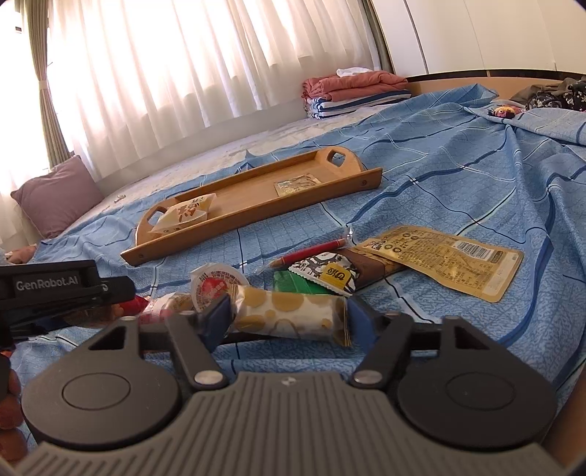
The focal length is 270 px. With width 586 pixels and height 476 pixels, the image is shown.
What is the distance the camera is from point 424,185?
0.285 metres

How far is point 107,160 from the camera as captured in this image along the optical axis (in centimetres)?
152.3

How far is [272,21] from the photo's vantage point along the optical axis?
1375 mm

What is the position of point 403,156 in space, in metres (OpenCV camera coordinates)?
(0.191, -0.129, 0.420)

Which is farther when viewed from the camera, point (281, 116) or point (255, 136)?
point (281, 116)

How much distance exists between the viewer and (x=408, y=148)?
0.457 metres

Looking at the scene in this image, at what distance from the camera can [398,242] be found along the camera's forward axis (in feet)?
0.689

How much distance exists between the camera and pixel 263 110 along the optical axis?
1.576 metres

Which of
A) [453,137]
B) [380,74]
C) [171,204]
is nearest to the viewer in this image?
[453,137]

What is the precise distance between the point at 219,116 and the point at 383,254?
1.637 m

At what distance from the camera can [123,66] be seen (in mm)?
1284

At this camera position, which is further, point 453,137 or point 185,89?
point 185,89

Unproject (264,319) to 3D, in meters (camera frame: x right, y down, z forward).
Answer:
(-0.012, 0.041, 0.126)

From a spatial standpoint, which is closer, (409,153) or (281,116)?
(409,153)

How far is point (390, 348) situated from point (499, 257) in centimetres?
14.9

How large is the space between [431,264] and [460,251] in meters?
0.032

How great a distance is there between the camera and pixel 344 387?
53 mm

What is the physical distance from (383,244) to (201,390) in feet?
0.624

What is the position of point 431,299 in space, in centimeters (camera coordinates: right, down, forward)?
(8.6, 4.0, 14.7)

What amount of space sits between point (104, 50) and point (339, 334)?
2.078 meters

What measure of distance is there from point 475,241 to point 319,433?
7.95 inches

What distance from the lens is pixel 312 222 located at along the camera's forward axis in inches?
12.19

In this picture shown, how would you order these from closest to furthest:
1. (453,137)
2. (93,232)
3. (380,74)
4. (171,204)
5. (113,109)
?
1. (453,137)
2. (171,204)
3. (93,232)
4. (380,74)
5. (113,109)
